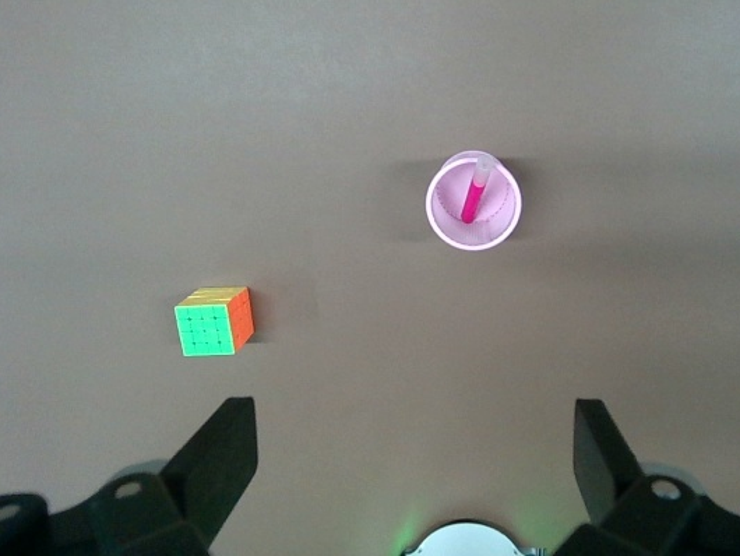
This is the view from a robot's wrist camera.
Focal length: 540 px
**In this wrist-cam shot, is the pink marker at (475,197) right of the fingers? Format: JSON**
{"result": true}

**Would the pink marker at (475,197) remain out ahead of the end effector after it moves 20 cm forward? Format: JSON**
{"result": true}

